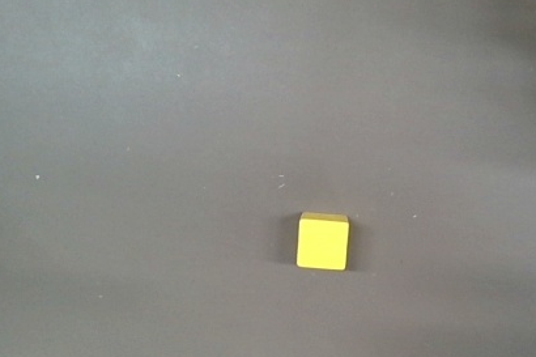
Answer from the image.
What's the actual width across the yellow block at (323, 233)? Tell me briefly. To fit around the yellow block at (323, 233), the fingers should spread 4.9 cm.
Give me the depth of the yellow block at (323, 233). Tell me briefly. From where the picture was taken, the yellow block at (323, 233) is about 51.0 cm away.
